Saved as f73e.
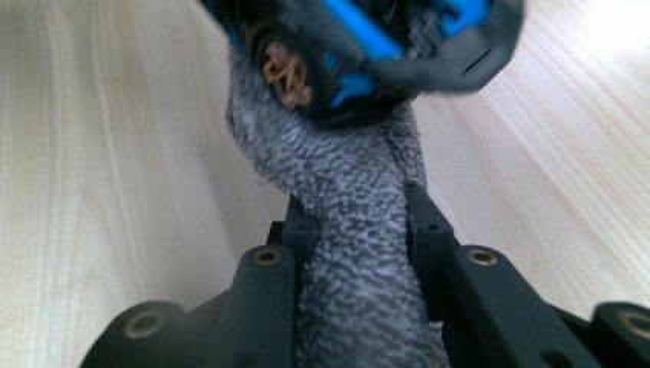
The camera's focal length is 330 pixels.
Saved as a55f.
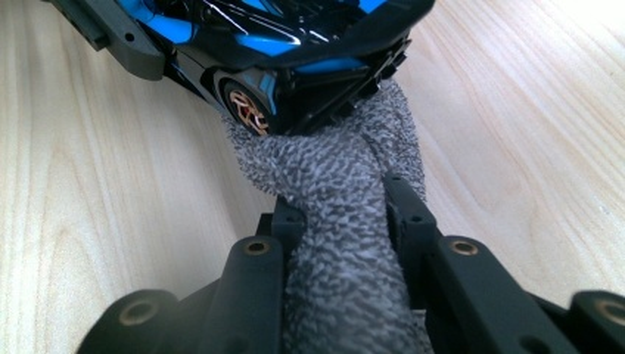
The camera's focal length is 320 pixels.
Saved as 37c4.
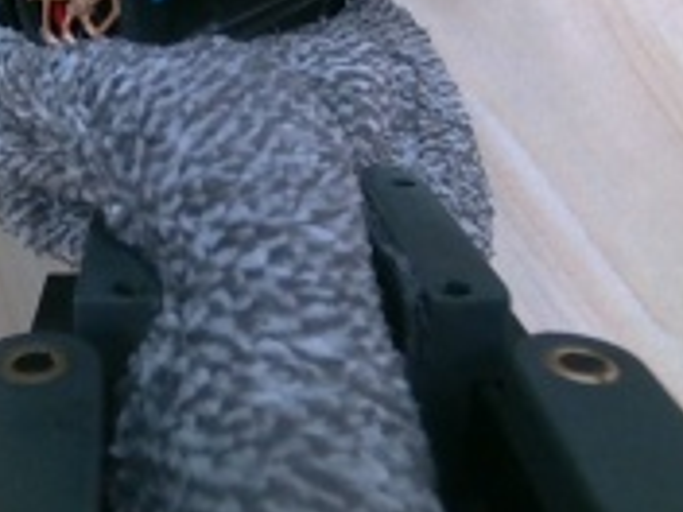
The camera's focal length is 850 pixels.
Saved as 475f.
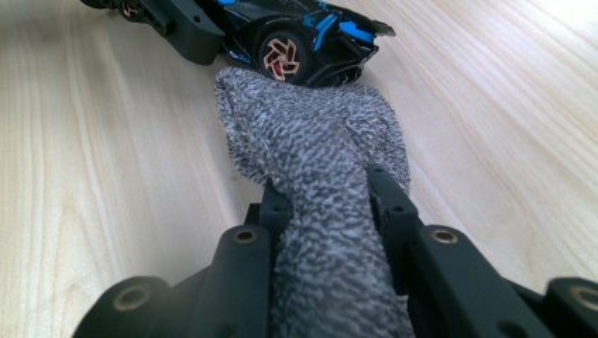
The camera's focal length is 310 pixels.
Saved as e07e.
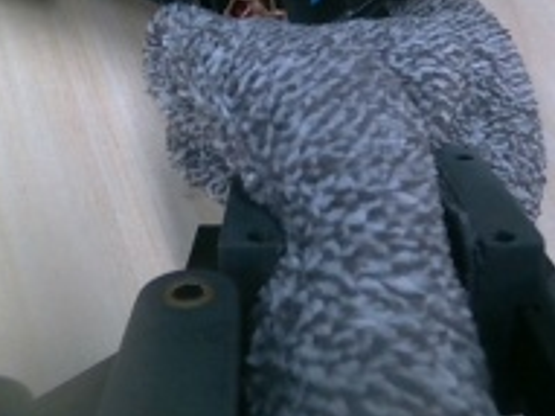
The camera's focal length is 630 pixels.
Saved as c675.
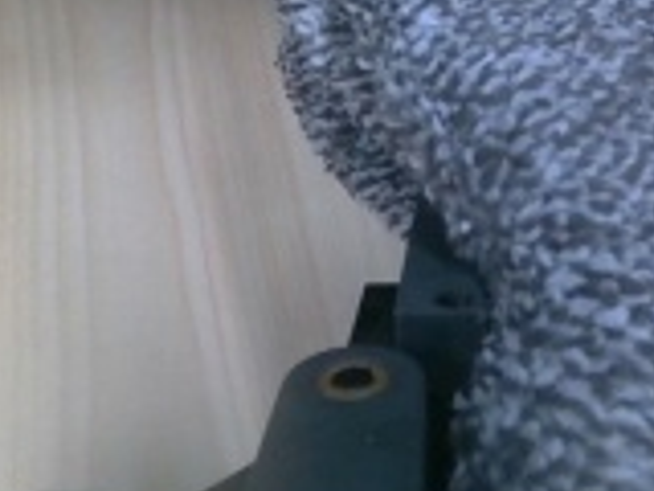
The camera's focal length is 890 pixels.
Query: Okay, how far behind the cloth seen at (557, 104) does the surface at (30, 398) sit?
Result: 4.0 inches
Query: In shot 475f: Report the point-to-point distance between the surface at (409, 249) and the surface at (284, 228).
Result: 1.2 inches
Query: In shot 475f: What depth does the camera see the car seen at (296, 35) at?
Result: 4.5 inches
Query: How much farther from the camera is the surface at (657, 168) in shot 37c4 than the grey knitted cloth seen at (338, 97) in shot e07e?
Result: 2.8 inches
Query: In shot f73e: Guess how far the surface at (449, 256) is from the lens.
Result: 2.9 inches
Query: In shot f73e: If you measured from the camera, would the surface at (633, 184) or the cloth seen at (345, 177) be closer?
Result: the cloth seen at (345, 177)
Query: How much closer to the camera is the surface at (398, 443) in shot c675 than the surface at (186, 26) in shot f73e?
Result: 6.1 inches
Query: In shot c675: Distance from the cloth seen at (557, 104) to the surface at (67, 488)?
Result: 5.0 inches
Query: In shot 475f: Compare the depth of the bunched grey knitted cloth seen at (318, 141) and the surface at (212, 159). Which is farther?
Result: the surface at (212, 159)
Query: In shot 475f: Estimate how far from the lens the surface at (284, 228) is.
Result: 3.1 inches
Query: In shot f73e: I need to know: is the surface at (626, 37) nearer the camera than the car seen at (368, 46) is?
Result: no
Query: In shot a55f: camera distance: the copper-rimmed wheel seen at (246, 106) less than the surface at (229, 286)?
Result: no
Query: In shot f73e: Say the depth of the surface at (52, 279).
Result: 5.4 inches
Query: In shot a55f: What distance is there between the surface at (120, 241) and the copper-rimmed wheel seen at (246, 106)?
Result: 3.2 inches
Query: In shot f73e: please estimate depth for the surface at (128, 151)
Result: 6.7 inches
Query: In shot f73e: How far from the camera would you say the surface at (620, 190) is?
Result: 6.8 inches
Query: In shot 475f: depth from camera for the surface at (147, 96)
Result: 7.1 inches
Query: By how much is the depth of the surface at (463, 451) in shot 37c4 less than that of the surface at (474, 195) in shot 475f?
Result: 2.2 inches
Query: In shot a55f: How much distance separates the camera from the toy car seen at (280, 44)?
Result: 3.1 inches
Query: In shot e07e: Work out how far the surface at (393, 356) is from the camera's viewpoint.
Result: 2.7 inches
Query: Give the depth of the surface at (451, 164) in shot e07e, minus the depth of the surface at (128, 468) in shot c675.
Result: -3.2 inches
